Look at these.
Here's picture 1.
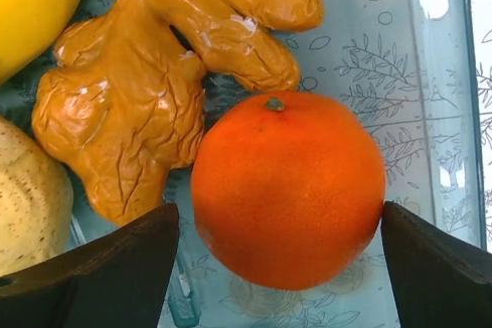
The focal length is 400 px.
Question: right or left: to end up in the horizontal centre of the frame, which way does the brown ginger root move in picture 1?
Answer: right

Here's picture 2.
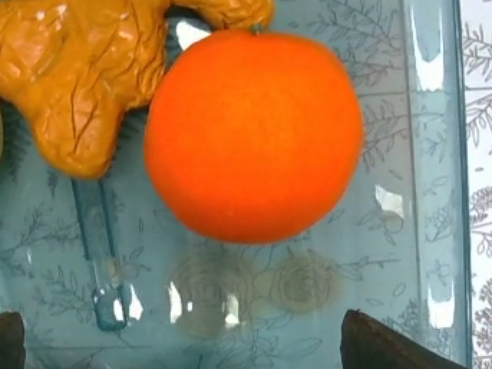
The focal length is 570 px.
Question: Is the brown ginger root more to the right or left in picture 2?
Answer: left

